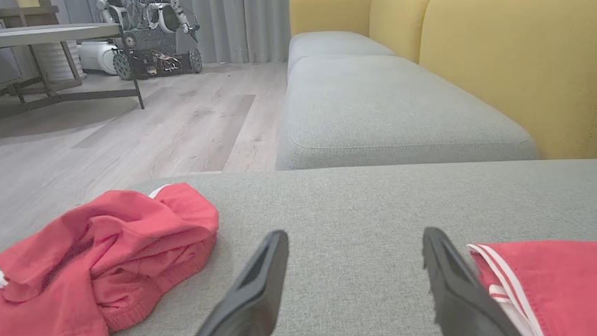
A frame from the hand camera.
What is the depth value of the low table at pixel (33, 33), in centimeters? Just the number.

185.6

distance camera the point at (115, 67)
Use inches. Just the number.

124.9

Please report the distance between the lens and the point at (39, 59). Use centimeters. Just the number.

253.1

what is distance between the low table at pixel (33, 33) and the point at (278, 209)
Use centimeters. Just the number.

203.4

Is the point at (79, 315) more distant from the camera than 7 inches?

Yes

